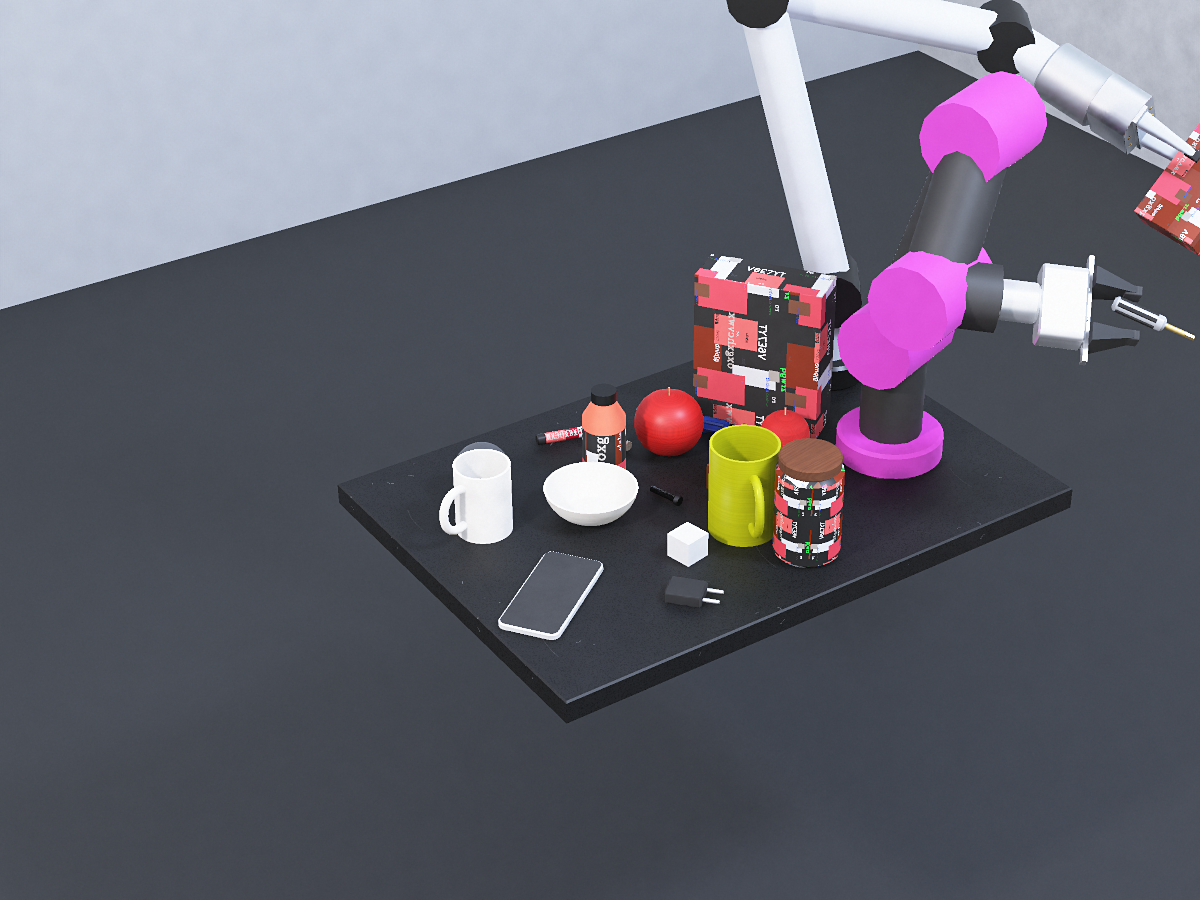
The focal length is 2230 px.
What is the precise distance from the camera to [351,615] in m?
3.605

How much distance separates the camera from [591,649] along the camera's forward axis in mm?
2368

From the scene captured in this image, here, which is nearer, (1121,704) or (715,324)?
(715,324)

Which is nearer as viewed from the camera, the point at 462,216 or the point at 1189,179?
the point at 1189,179

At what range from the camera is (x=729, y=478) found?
8.144ft

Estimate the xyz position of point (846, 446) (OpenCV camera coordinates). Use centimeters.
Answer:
(29.3, -0.4, 264.9)

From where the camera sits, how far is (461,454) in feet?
8.322

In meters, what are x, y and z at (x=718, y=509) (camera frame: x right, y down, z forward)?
(0.134, 0.067, 2.515)

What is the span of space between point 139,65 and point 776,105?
2145 millimetres

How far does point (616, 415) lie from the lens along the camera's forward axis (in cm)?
259.8

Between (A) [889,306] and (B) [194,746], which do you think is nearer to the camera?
(A) [889,306]

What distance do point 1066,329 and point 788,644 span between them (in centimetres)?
125.9

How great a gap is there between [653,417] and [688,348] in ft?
5.561

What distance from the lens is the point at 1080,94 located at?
8.815 feet

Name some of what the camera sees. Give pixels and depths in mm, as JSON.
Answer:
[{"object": "block", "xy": [687, 544], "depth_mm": 2477}, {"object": "bowl", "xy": [590, 492], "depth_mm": 2611}]

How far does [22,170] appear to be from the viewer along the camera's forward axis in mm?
4384

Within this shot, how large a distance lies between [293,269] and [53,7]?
722 millimetres

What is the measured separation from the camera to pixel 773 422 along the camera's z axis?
2.654 m
